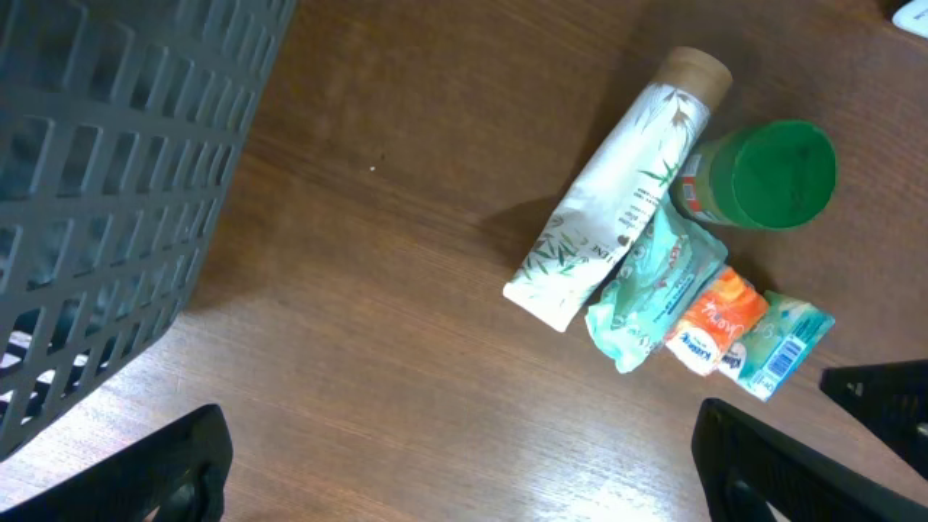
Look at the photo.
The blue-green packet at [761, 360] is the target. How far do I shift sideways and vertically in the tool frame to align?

21.3 centimetres to the right, then 13.8 centimetres down.

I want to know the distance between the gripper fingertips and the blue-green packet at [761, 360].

32.2 centimetres.

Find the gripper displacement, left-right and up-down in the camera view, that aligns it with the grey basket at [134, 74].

12.1 centimetres to the left, then 5.9 centimetres up.

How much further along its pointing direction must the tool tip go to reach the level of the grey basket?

11.3 centimetres.

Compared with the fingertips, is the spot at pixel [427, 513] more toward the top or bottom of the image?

Bottom.

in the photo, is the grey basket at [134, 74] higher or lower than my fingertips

Higher.

